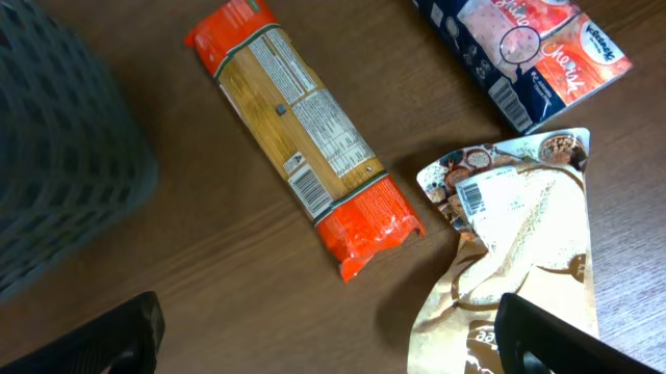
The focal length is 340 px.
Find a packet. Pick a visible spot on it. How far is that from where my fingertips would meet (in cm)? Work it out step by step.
Where the fingertips would meet: pixel (329, 310), depth ≈ 9.5 cm
Packet: pixel (359, 211), depth ≈ 29.4 cm
Ahead = object depth − fingertip depth = 29.4 − 9.5 = 19.9 cm
Right of the fingertips ≈ 2.6 cm
Down from the fingertips ≈ -1.3 cm
Straight-line distance = √(ahead² + right² + down²) = √(19.9² + 2.6² + (-1.3)²) = 20.1 cm
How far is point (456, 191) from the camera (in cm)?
28.0
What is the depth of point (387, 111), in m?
0.33
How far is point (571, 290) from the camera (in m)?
0.27
